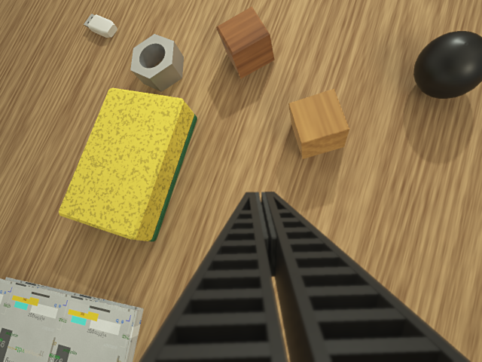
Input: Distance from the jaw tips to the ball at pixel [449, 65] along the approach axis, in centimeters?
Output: Approx. 6.6 cm.
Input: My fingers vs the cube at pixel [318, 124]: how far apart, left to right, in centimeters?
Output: Estimate: 4.3 cm right.
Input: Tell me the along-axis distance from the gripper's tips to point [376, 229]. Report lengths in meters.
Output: About 0.048 m along the axis.
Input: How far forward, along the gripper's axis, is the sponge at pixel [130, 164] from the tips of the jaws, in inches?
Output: Roughly 3.4 in.
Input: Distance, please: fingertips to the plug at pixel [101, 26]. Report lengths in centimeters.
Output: 27.1 cm in a straight line.
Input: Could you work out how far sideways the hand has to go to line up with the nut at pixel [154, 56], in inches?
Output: It's 3.2 in left.
